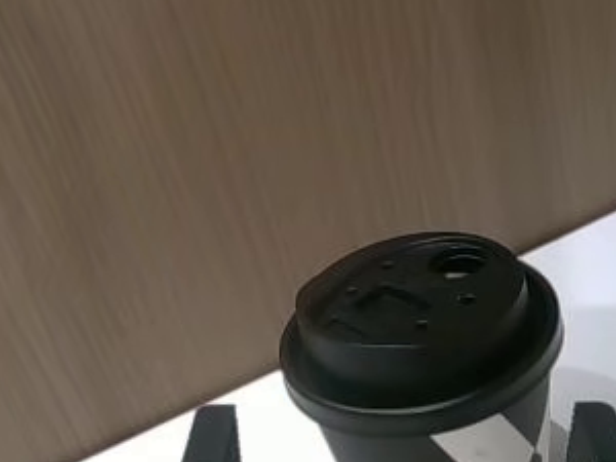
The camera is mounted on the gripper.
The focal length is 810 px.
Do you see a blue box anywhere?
Nope
Estimate how far the cup seen at [432, 403] lies from the spot at [142, 1] in the physical scene. Report lengths in inches. Reply in plain English.
A string stretched from the spot at [142, 1] to the cup seen at [432, 403] would measure 8.1 in.
Work out how far the spot at [302, 243] is from the camera's viewpoint. Report lengths in inches. Reply in plain English.
Measured from the camera, the spot at [302, 243] is 15.5 in away.
